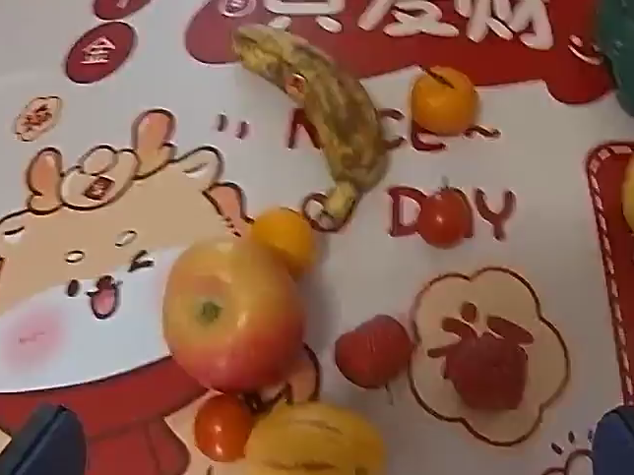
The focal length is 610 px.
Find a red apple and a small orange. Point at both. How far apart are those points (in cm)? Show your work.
Red apple: at (228, 308), depth ≈ 24.2 cm
Small orange: at (284, 232), depth ≈ 29.0 cm
Difference across the image ≈ 3.6 cm
Depth difference = 29.0 − 24.2 = 4.8 cm
Total distance = √(difference across the image² + depth difference²) = √(3.6² + 4.8²) = 6.0 cm
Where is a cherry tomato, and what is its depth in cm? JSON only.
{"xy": [223, 423], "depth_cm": 24.7}
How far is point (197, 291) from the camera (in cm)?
24.8
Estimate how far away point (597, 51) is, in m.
0.381
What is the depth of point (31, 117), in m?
0.373
